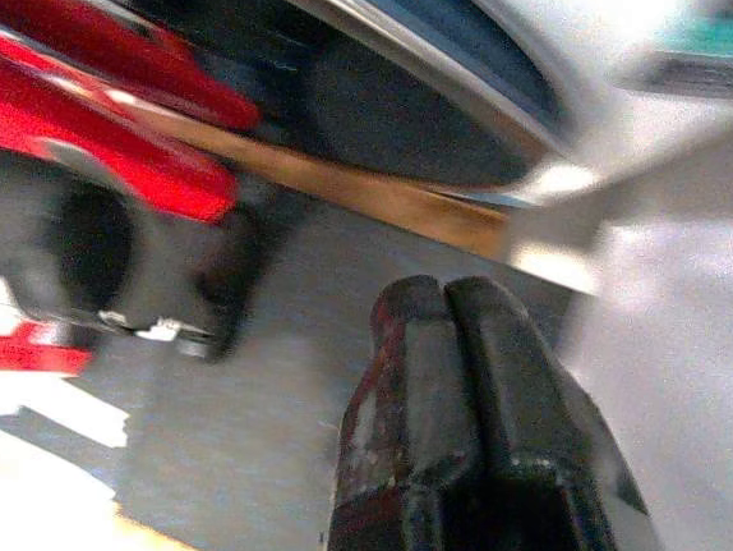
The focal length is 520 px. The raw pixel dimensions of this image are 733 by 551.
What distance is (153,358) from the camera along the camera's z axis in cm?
70.7

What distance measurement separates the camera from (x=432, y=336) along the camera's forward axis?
7.0 cm

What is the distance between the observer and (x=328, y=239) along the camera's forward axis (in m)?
0.696

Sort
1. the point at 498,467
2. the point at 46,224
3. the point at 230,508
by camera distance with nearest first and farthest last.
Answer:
1. the point at 498,467
2. the point at 46,224
3. the point at 230,508

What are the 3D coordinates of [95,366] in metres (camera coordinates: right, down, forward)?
(-0.380, 0.127, 0.714)

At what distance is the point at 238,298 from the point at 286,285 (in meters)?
0.067

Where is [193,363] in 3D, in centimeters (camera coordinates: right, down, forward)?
(-23.6, 12.0, 70.1)

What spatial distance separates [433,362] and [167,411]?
724mm

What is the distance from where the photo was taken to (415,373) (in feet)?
0.211

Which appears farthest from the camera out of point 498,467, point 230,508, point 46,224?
point 230,508

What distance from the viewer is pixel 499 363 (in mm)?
65

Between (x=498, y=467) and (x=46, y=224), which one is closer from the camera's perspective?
(x=498, y=467)

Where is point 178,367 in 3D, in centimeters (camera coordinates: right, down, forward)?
(-25.9, 12.6, 70.4)

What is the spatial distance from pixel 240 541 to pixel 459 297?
2.423 ft

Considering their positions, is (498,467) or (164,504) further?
(164,504)

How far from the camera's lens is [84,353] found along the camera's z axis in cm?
70.6

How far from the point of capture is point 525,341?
6.8 cm

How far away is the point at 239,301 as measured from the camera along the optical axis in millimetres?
688

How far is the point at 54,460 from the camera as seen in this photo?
737mm

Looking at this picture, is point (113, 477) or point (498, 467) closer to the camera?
point (498, 467)

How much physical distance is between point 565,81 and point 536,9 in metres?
0.044

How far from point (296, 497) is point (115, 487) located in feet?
0.869
